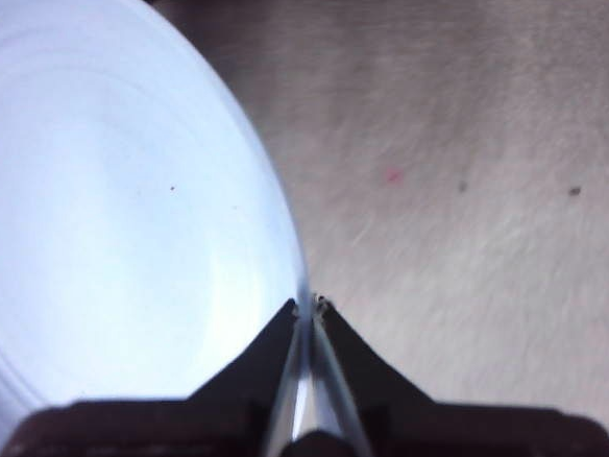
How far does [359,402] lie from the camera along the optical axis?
80 millimetres

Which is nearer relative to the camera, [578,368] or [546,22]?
[546,22]

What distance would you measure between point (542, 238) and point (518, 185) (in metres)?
0.030

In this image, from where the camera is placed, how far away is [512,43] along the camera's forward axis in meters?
0.233

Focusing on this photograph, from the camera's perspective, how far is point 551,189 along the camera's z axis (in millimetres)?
238

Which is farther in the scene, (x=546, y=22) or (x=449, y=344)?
(x=449, y=344)

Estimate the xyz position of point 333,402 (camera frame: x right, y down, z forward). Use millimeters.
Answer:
(6, 34, 93)

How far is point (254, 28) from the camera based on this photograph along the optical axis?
10.75 inches

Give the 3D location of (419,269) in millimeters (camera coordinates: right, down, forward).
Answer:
(65, 23, 266)

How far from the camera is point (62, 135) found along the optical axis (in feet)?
0.589

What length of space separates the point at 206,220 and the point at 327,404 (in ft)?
0.301

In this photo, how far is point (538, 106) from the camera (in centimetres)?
23.4

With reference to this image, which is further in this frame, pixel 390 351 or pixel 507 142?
pixel 390 351

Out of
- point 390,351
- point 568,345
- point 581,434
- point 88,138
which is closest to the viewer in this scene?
point 581,434

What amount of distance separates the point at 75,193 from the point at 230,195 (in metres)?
0.066

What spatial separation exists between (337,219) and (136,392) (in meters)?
0.140

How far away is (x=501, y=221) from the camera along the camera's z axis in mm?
248

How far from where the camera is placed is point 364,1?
0.252 metres

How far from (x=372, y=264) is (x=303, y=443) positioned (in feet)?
0.670

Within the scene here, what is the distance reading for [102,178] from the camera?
180mm

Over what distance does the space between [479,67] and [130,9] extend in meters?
0.169

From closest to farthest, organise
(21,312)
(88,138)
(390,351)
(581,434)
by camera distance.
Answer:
(581,434) < (88,138) < (21,312) < (390,351)

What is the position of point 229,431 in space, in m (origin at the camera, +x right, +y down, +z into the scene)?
(-0.009, 0.023, 0.055)
